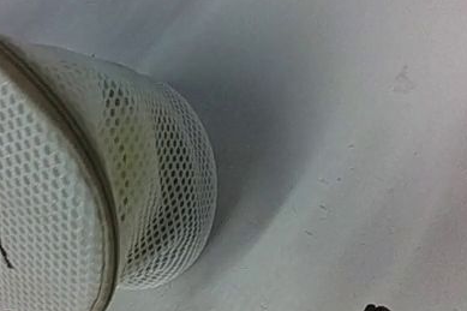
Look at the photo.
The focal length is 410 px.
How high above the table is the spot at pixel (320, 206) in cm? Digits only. 0.0
